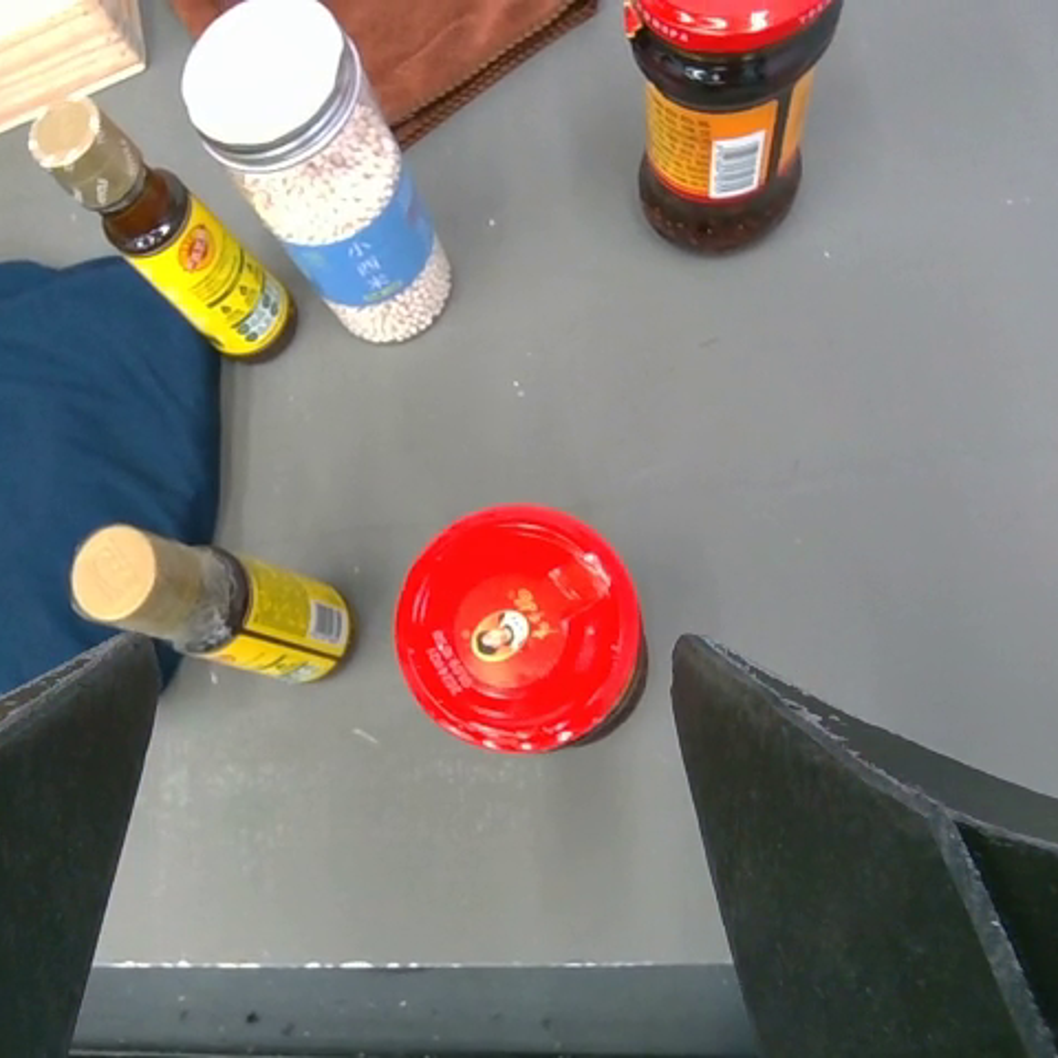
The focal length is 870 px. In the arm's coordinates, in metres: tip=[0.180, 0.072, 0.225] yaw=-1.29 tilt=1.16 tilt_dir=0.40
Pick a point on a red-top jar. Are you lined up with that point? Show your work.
Red-top jar: pixel (519, 638)
Spot straight below the gripper: (500, 696)
Error right in the picture: about 0.005 m
Error up in the picture: about 0.015 m
Picture right, in the arm's axes = (cos(yaw), sin(yaw)) = (cos(-1.29), sin(-1.29)) = (0.277, -0.961)
Picture up, in the arm's axes = (-sin(yaw), cos(yaw)) = (0.961, 0.277)
Move = error right * picture right + error up * picture up = 0.005 * (0.277, -0.961) + 0.015 * (0.961, 0.277) = (0.016, -0.001) m
Target = tip + move = (0.180, 0.072) + (0.016, -0.001) = (0.196, 0.071) m
Distance to move = sqrt(0.016^2 + (-0.001)^2) = 0.016 m
Lined up (within 0.02 m)? 0.016 < 0.02, so yes
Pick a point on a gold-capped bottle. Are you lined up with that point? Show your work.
Gold-capped bottle: pixel (162, 230)
Spot straight below the gripper: (500, 696)
Error right in the picture: about -0.129 m
Error up in the picture: about 0.179 m
Picture right, in the arm's axes = (cos(yaw), sin(yaw)) = (cos(-1.29), sin(-1.29)) = (0.277, -0.961)
Picture up, in the arm's axes = (-sin(yaw), cos(yaw)) = (0.961, 0.277)
Move = error right * picture right + error up * picture up = -0.129 * (0.277, -0.961) + 0.179 * (0.961, 0.277) = (0.136, 0.174) m
Target = tip + move = (0.180, 0.072) + (0.136, 0.174) = (0.316, 0.246) m
Distance to move = sqrt(0.136^2 + 0.174^2) = 0.221 m
Lined up (within 0.02 m)? 0.221 >= 0.02, so no
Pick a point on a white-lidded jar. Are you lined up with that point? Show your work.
White-lidded jar: pixel (274, 89)
Spot straight below the gripper: (500, 696)
Error right in the picture: about -0.065 m
Error up in the picture: about 0.189 m
Picture right, in the arm's axes = (cos(yaw), sin(yaw)) = (cos(-1.29), sin(-1.29)) = (0.277, -0.961)
Picture up, in the arm's axes = (-sin(yaw), cos(yaw)) = (0.961, 0.277)
Move = error right * picture right + error up * picture up = -0.065 * (0.277, -0.961) + 0.189 * (0.961, 0.277) = (0.164, 0.115) m
Target = tip + move = (0.180, 0.072) + (0.164, 0.115) = (0.344, 0.187) m
Distance to move = sqrt(0.164^2 + 0.115^2) = 0.200 m
Lined up (within 0.02 m)? 0.200 >= 0.02, so no
